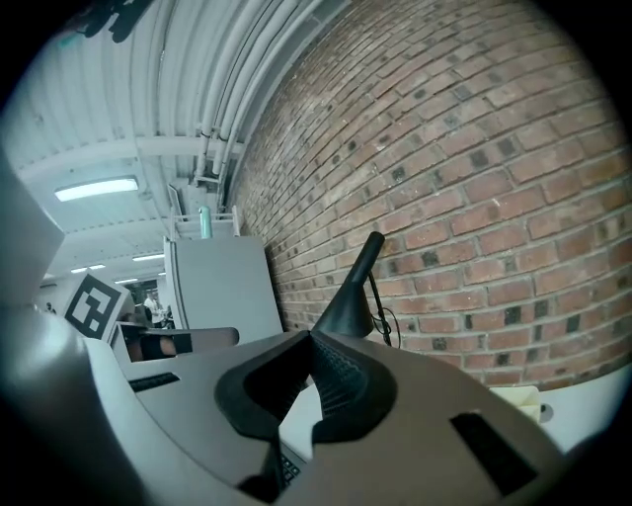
1. How far would I have to move to get from the point at x=359, y=284 to the lamp at pixel x=348, y=301 in a straight line, in centimetres? A rough figure will do. Return JSON.
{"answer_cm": 5}
